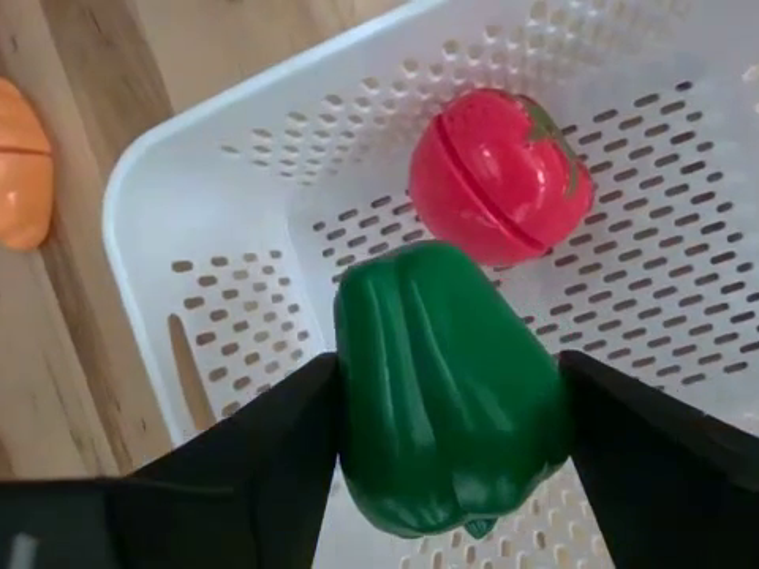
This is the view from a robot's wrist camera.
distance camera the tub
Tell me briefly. The camera sees the tub at a depth of 5.1in.
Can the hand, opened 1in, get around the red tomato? no
